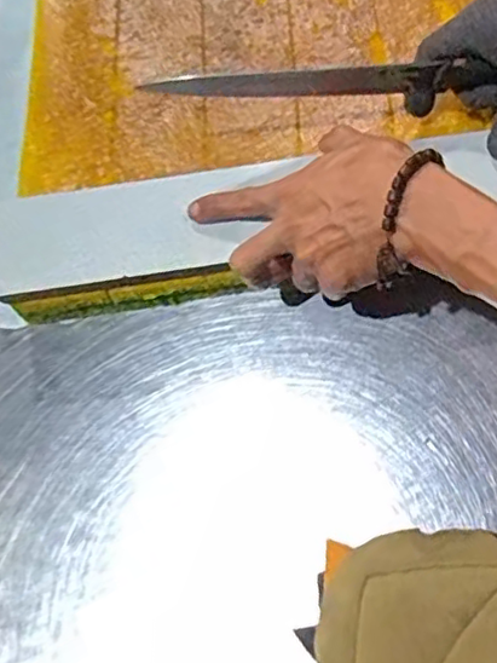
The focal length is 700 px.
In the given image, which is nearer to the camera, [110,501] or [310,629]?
[310,629]

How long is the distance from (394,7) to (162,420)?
1.208 feet

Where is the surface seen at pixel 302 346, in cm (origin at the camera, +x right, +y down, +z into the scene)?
(4.2, 0.9, 50.5)

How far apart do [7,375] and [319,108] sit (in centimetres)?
30.0

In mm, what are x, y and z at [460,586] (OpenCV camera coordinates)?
(130, 152, 426)

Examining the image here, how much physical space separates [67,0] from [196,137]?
7.51 inches

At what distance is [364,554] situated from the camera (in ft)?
1.49

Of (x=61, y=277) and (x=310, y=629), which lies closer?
(x=310, y=629)

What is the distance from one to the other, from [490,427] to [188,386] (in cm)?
21.3

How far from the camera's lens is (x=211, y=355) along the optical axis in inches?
20.51

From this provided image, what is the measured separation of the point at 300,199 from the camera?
0.42m

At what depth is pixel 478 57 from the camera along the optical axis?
0.42 metres

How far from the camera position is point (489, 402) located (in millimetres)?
466

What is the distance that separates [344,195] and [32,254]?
0.23 metres

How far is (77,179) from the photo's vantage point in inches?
21.62

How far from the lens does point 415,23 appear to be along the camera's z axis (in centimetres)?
52.3

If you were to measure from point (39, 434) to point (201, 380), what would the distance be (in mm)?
117

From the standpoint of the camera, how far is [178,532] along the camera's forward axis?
1.648ft

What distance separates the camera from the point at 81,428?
53.2 centimetres

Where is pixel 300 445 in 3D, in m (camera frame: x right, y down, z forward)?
(0.039, 0.075, 0.489)
